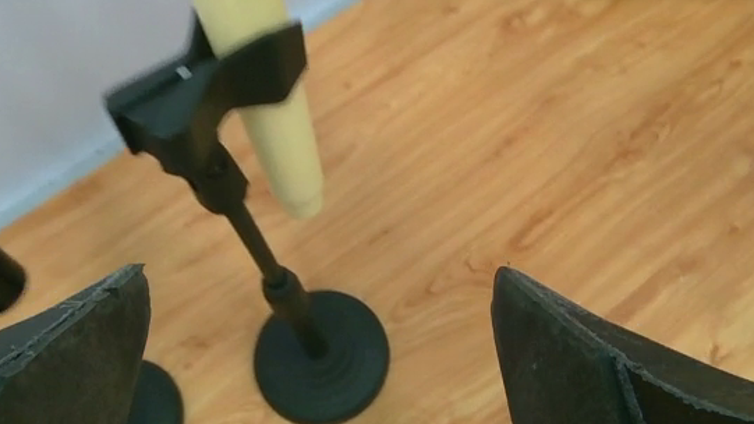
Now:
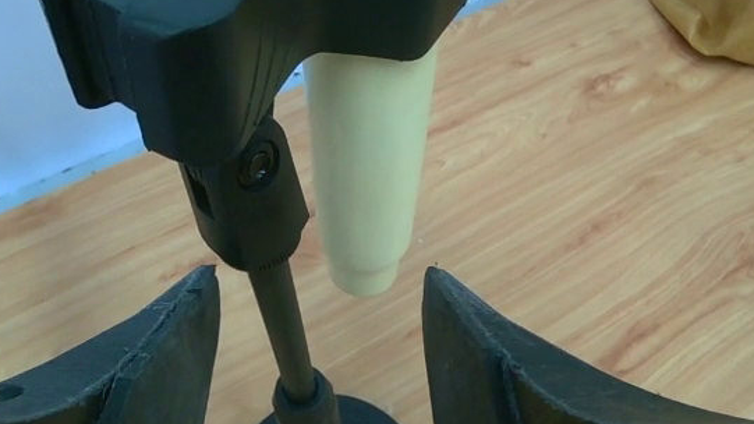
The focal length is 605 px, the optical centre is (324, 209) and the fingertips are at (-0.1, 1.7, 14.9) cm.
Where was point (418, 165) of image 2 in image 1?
[312, 143]
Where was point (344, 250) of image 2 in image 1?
[284, 194]
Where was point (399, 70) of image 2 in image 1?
[281, 105]
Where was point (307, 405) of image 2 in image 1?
[280, 287]
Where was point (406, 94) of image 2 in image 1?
[288, 115]
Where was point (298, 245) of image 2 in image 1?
[247, 199]
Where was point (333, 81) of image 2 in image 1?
[249, 116]
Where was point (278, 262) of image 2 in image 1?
[239, 210]
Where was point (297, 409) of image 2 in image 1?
[275, 290]
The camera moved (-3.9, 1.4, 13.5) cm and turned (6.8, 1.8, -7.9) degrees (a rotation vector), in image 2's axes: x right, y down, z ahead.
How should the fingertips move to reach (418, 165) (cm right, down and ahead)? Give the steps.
Same point in image 1: (312, 143)
Lens distortion: small
Without the rotation = (312, 143) rotated by (-6.8, -1.8, 7.9) degrees = (297, 212)
Parallax in x = 297 − 418 = -121 px
Pixels from centre = 297 − 324 = -27 px
Depth = (focal length × move right − pixels from centre × move ahead) ÷ parallax = (605 × (-3.9) − (-27) × 13.5) ÷ (-121) = (-2359.5 − (-364.5)) ÷ (-121) = -1995 ÷ (-121) = 16.5 cm
Right of the camera = (x − centre x) × depth ÷ focal length = (418 − 324) × 16.5 ÷ 605 = 2.6 cm
Down from the camera = (y − centre y) × depth ÷ focal length = (165 − 209) × 16.5 ÷ 605 = -1.2 cm
From the fingertips = (right, down, depth) − fingertips = (2.6, -1.2, 16.5) − (-0.1, 1.7, 14.9) = (2.7, -2.9, 1.6) cm
Is that point where the fingertips would close? no
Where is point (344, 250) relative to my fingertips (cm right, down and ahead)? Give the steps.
Same point in image 1: (284, 194)
Lens distortion: small
Without the rotation = (284, 194) rotated by (-6.8, -1.8, 7.9) degrees = (262, 259)
Parallax in x = 262 − 344 = -82 px
Pixels from centre = 262 − 324 = -62 px
Depth = (focal length × move right − pixels from centre × move ahead) ÷ parallax = (605 × (-3.9) − (-62) × 13.5) ÷ (-82) = (-2359.5 − (-837)) ÷ (-82) = -1522.5 ÷ (-82) = 18.6 cm
Right of the camera = (x − centre x) × depth ÷ focal length = (344 − 324) × 18.6 ÷ 605 = 0.6 cm
Down from the camera = (y − centre y) × depth ÷ focal length = (250 − 209) × 18.6 ÷ 605 = 1.3 cm
From the fingertips = (right, down, depth) − fingertips = (0.6, 1.3, 18.6) − (-0.1, 1.7, 14.9) = (0.7, -0.4, 3.7) cm
Is that point where the fingertips would close? no
